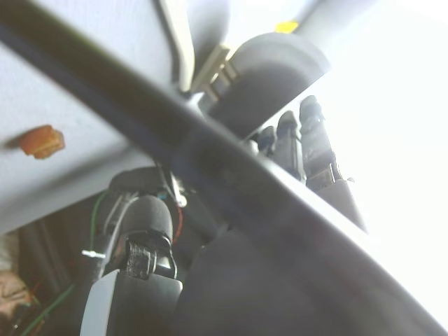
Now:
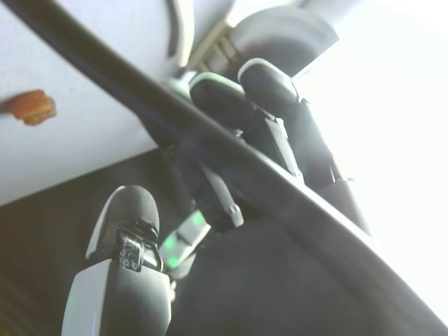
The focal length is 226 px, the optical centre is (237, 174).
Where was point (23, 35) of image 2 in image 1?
[27, 80]
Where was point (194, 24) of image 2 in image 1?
[194, 52]
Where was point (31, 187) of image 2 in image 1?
[47, 208]
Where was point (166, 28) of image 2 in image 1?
[167, 57]
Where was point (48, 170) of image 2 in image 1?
[63, 192]
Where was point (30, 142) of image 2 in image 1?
[43, 170]
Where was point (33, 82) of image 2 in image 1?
[41, 119]
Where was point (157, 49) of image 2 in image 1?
[160, 76]
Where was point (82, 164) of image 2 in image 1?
[95, 183]
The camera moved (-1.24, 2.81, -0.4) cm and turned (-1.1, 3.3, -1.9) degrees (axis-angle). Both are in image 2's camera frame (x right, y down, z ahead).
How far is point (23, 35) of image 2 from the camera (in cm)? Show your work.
Match in image 1: (27, 80)
Lens distortion: too large to triangulate
Estimated depth ~ 20.4 cm
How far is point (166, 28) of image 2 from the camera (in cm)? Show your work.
Match in image 1: (167, 57)
Lens distortion: small
Corrected for the turn = (167, 57) rotated by (1.1, -3.3, 1.9) degrees = (156, 47)
Parallax in y = 47 - 28 = 19 px
Pixels from centre = 47 - 174 = -127 px
Depth = (focal length * move down - pixels from centre * move ahead) / parallax = (226 * 2.81 - (-127) * (-0.4)) / 19 = (635.06 - 50.8) / 19 = 584.26 / 19 = 30.8 cm
